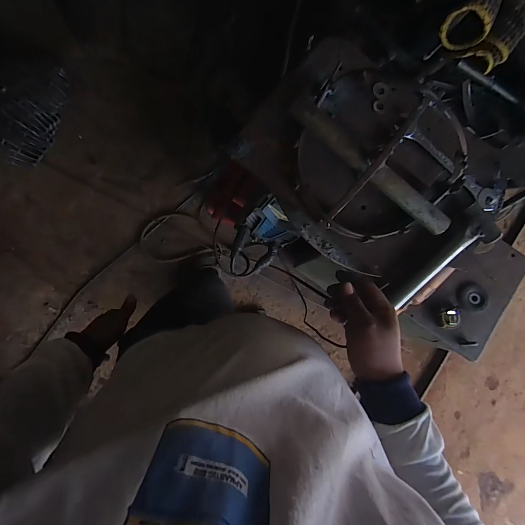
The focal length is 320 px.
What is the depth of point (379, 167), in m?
0.391
